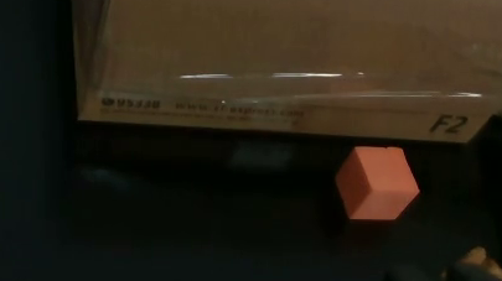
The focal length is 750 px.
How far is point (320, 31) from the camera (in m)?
0.465
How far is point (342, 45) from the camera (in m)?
0.478
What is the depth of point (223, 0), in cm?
43.8
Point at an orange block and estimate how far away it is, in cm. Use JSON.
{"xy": [376, 181], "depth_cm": 50.7}
